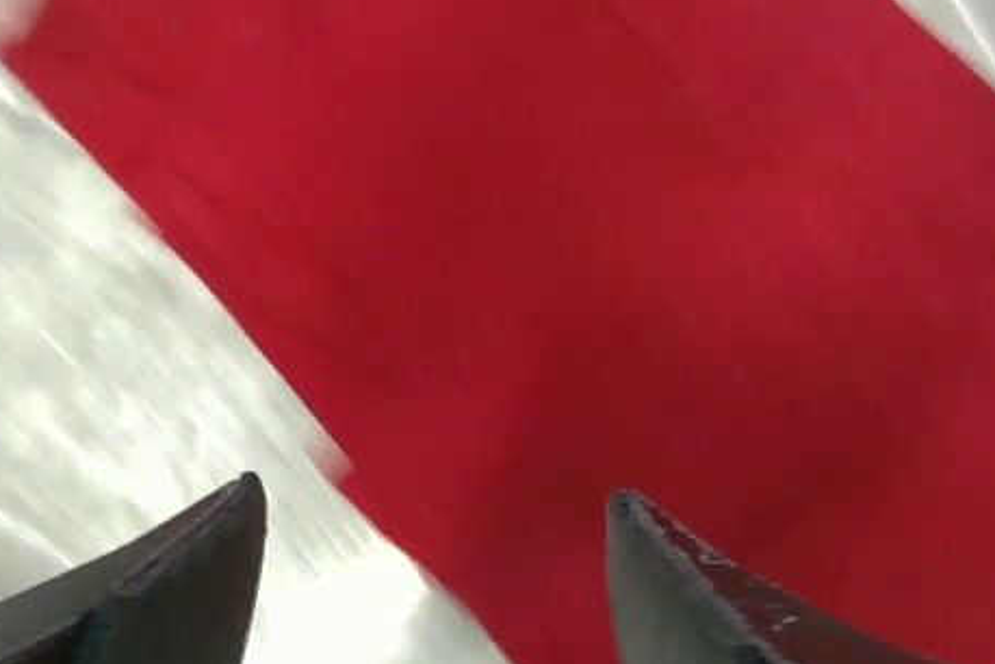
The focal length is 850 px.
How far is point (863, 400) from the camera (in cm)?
27.9
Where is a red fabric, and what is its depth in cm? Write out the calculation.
Position in the image: (588, 192)
Opposite edges: (351, 493), (887, 0)
Span in pixels = sqrt((887 - 351)^2 + (493 - 0)^2) = 728 px
True span: about 25.4 cm
Distance from the camera = focal length * true span / span in pixels = 850 * 25.4 / 728 = 29.7 cm
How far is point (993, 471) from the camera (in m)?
0.27
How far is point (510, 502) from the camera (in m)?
0.29
